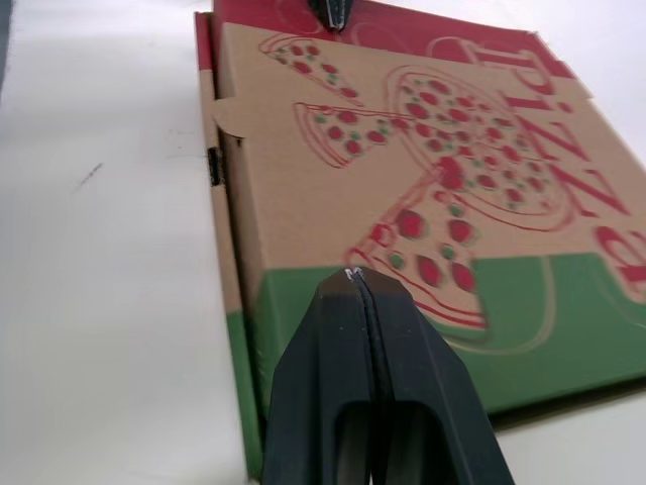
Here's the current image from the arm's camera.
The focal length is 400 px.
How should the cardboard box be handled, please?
Gently, keeping it level and uncrushed.
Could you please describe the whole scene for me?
A closed cardboard pizza box lies on a pale surface, decorated in red, green and plain brown with drawings of a pizza and its slices. Dark gripper fingers reach into view from the bottom and top edges of the photo.
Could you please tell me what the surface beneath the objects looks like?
It is a plain, whitish surface with a small dark mark on it.
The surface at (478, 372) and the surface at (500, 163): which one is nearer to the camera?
The surface at (478, 372)
